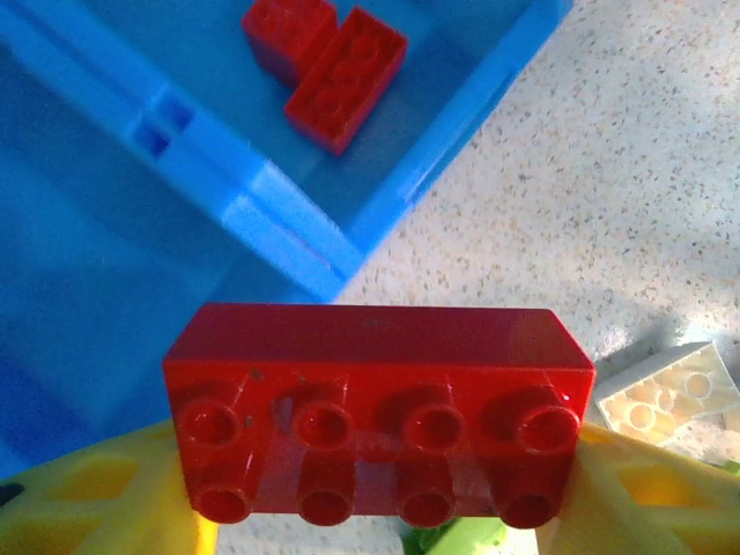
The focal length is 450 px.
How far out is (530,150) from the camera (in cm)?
24.2

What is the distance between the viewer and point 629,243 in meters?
0.240

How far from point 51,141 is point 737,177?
0.367 metres

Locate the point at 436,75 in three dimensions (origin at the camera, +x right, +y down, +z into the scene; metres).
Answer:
(0.036, -0.108, 0.240)

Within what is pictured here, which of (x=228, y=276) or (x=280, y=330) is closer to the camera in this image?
(x=280, y=330)

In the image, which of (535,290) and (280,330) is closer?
(280,330)

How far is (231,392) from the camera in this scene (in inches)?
2.65

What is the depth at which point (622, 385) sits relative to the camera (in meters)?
0.216

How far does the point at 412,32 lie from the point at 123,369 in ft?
0.763

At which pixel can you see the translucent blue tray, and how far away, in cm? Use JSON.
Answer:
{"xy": [289, 220], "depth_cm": 14.0}

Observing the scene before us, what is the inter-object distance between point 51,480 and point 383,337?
53 millimetres

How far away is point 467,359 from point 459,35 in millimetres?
226

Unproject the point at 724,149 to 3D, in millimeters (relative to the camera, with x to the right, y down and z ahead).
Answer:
(194, -70, 244)

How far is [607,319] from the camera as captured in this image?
23.8cm

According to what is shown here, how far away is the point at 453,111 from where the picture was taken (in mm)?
185

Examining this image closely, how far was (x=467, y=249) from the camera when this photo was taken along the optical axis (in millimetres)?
238

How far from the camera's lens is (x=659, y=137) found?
0.244 meters

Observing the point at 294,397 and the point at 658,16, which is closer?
the point at 294,397
